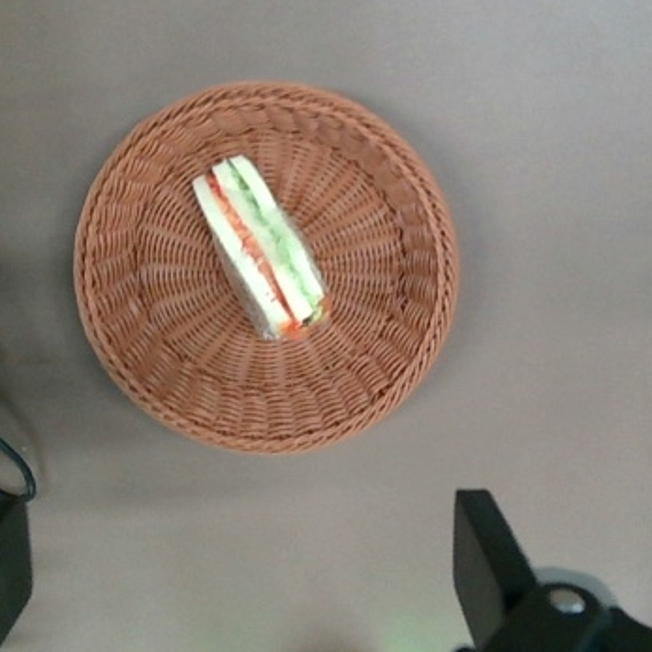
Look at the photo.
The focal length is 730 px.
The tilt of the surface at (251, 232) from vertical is 49°.
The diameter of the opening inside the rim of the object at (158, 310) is 27.5 centimetres.
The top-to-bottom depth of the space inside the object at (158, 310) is 4.4 centimetres.
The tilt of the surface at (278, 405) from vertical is 51°.
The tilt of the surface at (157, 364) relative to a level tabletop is 52°.
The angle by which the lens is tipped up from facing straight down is 19°.
